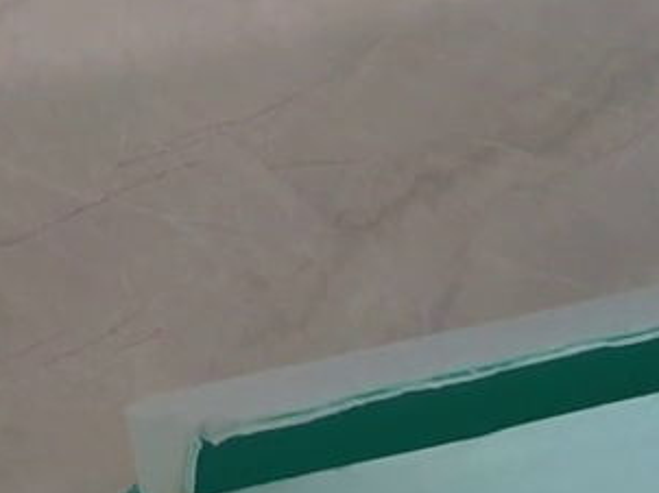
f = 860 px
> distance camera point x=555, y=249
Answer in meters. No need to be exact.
0.25
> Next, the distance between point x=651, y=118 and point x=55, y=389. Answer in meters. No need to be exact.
0.19
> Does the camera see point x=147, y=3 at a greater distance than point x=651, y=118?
no
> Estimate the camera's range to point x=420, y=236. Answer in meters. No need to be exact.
0.24
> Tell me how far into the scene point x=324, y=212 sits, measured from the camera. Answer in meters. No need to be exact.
0.23
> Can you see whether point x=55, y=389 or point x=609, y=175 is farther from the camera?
point x=609, y=175
